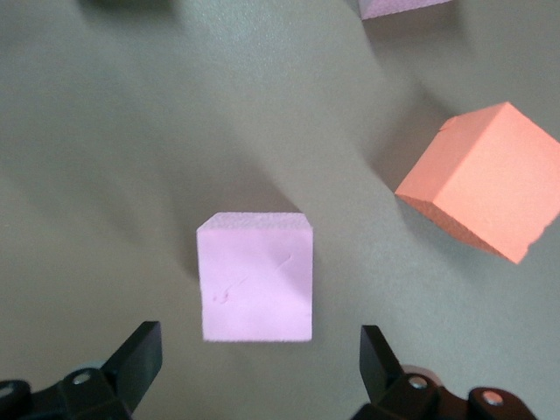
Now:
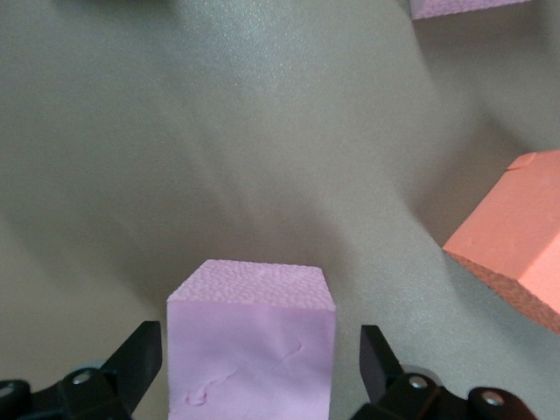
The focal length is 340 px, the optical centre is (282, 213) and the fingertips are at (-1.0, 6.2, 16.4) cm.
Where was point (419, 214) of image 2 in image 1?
[375, 168]
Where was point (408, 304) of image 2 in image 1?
[371, 238]
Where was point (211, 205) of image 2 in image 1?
[217, 170]
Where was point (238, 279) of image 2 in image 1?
[242, 220]
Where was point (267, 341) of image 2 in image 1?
[266, 255]
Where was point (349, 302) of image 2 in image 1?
[327, 238]
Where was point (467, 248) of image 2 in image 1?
[409, 190]
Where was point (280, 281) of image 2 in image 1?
[273, 220]
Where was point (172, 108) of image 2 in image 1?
[183, 97]
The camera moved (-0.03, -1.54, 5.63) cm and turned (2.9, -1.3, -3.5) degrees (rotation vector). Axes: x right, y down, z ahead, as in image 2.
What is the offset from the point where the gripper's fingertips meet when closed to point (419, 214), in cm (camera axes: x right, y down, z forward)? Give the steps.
In image 1: (375, 168)
Lens distortion: small
Without the rotation = (375, 168) rotated by (-2.9, 1.3, 3.5) degrees = (385, 191)
Shift in x = 385 - 419 = -34 px
Pixels from centre = 385 - 282 = 103 px
Depth = (focal length * move right - pixels from centre * move ahead) / shift = (340 * (-0.03) - 103 * 5.63) / (-34) = (-10.2 - 579.89) / (-34) = -590.09 / (-34) = 17.4 cm
Right of the camera = (x - centre x) * depth / focal length = (419 - 282) * 17.4 / 340 = 7.0 cm
Down from the camera = (y - centre y) * depth / focal length = (214 - 213) * 17.4 / 340 = 0.1 cm
From the fingertips = (right, down, depth) - fingertips = (7.0, 0.1, 17.4) - (-1.0, 6.2, 16.4) = (8.0, -6.1, 1.0) cm
Would the fingertips close on that exact spot? no
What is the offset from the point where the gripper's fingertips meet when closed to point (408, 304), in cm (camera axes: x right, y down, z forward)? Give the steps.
In image 1: (371, 238)
Lens distortion: small
Without the rotation = (371, 238) rotated by (-2.9, 1.3, 3.5) degrees = (378, 261)
Shift in y = 261 - 304 = -43 px
Pixels from centre = 261 - 213 = 48 px
Depth = (focal length * move down - pixels from centre * move ahead) / shift = (340 * (-1.54) - 48 * 5.63) / (-43) = (-523.6 - 270.24) / (-43) = -793.84 / (-43) = 18.5 cm
Right of the camera = (x - centre x) * depth / focal length = (408 - 282) * 18.5 / 340 = 6.9 cm
Down from the camera = (y - centre y) * depth / focal length = (304 - 213) * 18.5 / 340 = 5.0 cm
From the fingertips = (right, down, depth) - fingertips = (6.9, 5.0, 18.5) - (-1.0, 6.2, 16.4) = (7.9, -1.2, 2.1) cm
Would the fingertips close on that exact spot? no
